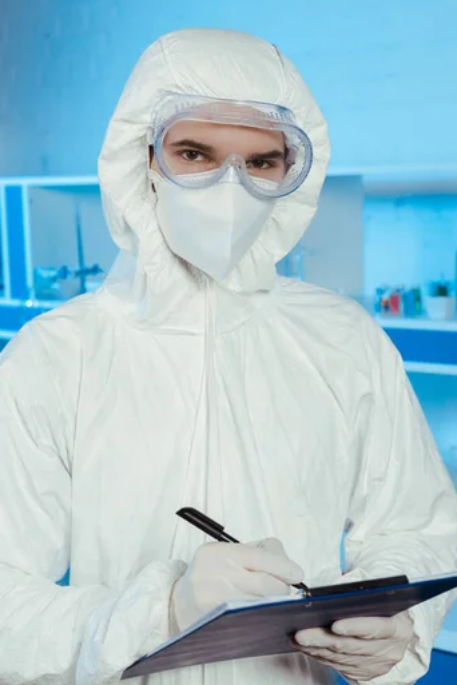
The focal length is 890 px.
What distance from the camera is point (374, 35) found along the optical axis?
255 cm

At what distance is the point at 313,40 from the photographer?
2.69 meters

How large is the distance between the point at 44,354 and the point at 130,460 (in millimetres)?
165

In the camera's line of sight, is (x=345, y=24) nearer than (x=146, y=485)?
No

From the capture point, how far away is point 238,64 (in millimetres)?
1125

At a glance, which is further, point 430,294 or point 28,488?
point 430,294

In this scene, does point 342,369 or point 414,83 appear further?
point 414,83

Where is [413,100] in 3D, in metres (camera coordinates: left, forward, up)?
(-0.52, 2.49, 0.67)

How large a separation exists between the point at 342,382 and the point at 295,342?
0.28 ft

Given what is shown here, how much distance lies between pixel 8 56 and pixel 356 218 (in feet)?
6.06

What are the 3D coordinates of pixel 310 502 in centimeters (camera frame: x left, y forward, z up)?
(-10, 113, -20)

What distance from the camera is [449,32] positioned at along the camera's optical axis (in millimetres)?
2397

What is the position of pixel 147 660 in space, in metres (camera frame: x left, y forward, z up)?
(0.08, 0.86, -0.31)

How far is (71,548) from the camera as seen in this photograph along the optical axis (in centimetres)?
107

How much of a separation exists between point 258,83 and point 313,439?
1.50 ft

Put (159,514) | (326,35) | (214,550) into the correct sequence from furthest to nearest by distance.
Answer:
(326,35) → (159,514) → (214,550)

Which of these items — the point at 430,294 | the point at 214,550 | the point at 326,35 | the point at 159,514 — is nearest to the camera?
the point at 214,550

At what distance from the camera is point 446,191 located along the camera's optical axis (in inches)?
93.3

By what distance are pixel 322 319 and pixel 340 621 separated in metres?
0.46

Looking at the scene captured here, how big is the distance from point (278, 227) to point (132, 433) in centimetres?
39

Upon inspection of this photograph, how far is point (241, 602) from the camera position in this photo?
74cm

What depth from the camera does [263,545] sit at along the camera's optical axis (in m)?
0.96

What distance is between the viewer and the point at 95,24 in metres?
3.22
